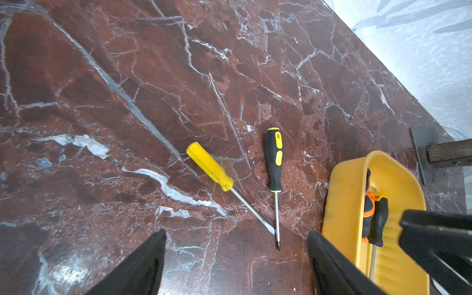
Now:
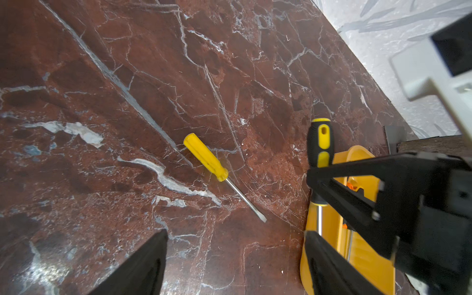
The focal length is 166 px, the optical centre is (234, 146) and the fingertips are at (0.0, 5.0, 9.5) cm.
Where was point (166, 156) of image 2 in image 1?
[170, 166]
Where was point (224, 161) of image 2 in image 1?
[229, 170]
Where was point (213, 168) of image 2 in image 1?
[218, 177]
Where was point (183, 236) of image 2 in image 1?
[187, 248]
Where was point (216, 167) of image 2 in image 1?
[220, 176]
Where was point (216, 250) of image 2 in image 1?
[221, 263]
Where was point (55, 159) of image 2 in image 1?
[63, 171]
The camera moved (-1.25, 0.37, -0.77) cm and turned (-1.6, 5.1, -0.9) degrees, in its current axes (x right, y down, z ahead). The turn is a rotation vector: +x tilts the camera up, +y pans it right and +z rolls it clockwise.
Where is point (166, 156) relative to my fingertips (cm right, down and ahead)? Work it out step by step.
Same point in image 1: (170, 166)
Lens distortion: small
Without the rotation = (170, 166) rotated by (1.6, -5.1, 0.9) degrees = (152, 161)
Disparity in x = 152 - 166 = -14 px
Pixels from centre = 152 - 234 = -82 px
Depth = (focal length * move right - pixels from centre * move ahead) / disparity = (166 * (-1.25) - (-82) * (-0.77)) / (-14) = (-207.5 - 63.14) / (-14) = -270.64 / (-14) = 19.3 cm
Right of the camera = (x - centre x) * depth / focal length = (166 - 234) * 19.3 / 166 = -7.9 cm
Down from the camera = (y - centre y) * depth / focal length = (156 - 146) * 19.3 / 166 = 1.2 cm
From the fingertips = (right, down, depth) - fingertips = (-7.9, 1.2, 19.3) - (0.0, 5.0, 9.5) = (-7.9, -3.8, 9.8) cm
Would closing now pinch that exact spot? no
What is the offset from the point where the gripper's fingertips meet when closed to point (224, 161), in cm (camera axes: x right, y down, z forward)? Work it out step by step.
Same point in image 1: (229, 170)
Lens distortion: small
Without the rotation = (229, 170) rotated by (1.6, -5.1, 0.9) degrees = (214, 165)
Disparity in x = 214 - 224 = -10 px
Pixels from centre = 214 - 234 = -20 px
Depth = (focal length * move right - pixels from centre * move ahead) / disparity = (166 * (-1.25) - (-20) * (-0.77)) / (-10) = (-207.5 - 15.4) / (-10) = -222.9 / (-10) = 22.3 cm
Right of the camera = (x - centre x) * depth / focal length = (224 - 234) * 22.3 / 166 = -1.3 cm
Down from the camera = (y - centre y) * depth / focal length = (161 - 146) * 22.3 / 166 = 2.0 cm
From the fingertips = (right, down, depth) - fingertips = (-1.3, 2.0, 22.3) - (0.0, 5.0, 9.5) = (-1.3, -3.0, 12.8) cm
Would closing now pinch that exact spot? no
